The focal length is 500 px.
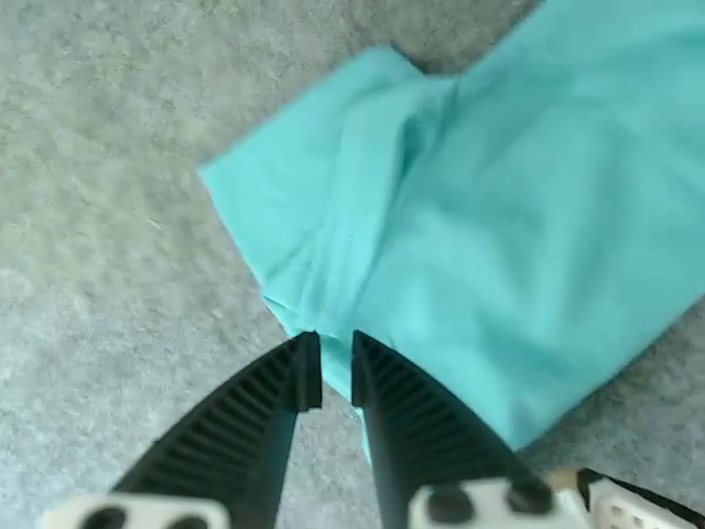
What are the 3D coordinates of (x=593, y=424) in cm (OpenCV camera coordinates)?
(11.8, 7.7, 24.3)

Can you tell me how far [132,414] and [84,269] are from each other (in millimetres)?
88

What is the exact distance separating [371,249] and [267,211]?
0.058 metres

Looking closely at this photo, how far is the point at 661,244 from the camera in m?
0.227

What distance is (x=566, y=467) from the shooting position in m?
0.247

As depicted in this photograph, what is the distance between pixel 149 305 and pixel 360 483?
0.495 feet

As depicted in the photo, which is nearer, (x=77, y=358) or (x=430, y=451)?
(x=430, y=451)

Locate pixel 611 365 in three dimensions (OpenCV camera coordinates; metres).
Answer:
(0.122, 0.046, 0.233)

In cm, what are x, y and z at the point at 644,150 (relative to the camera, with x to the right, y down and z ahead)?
(13.2, -5.2, 22.3)

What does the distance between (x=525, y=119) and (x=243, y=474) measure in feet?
0.673

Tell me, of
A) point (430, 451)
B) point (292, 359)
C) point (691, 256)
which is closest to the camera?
point (430, 451)

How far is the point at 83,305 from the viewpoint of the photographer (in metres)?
0.284

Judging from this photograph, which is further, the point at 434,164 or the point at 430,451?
the point at 434,164

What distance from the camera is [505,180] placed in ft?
0.776

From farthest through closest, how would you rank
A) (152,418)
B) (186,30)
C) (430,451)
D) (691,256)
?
(152,418), (186,30), (691,256), (430,451)

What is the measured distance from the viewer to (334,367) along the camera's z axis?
253 millimetres

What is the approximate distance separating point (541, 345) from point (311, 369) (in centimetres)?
15.2

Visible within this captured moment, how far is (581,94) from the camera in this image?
22.5 centimetres

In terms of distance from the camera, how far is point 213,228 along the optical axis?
264 millimetres

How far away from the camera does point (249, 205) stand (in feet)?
0.850

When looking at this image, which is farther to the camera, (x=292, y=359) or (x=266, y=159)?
(x=266, y=159)

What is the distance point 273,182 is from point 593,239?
0.157 m

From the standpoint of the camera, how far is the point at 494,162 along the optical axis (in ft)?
0.776
